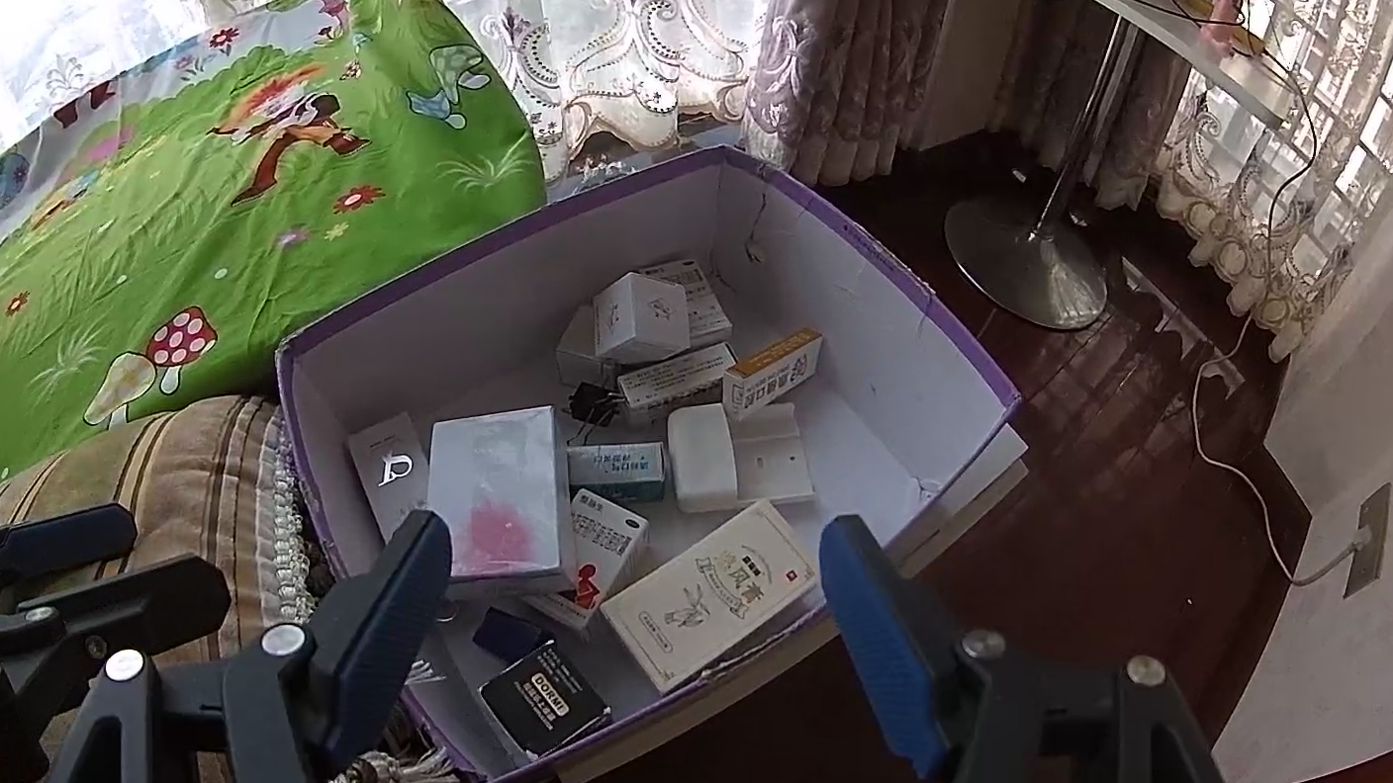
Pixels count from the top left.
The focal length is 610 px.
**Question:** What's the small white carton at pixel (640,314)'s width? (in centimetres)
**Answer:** Just about 5.7 centimetres.

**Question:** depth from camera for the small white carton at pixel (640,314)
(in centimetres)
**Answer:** It's roughly 34.9 centimetres from the lens.

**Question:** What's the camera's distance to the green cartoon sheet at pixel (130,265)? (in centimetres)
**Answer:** Roughly 35.4 centimetres from the viewpoint.

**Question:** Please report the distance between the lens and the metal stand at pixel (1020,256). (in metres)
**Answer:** Roughly 1.165 metres from the viewpoint.

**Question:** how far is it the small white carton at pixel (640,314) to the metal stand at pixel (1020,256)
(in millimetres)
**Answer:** ~1201 millimetres

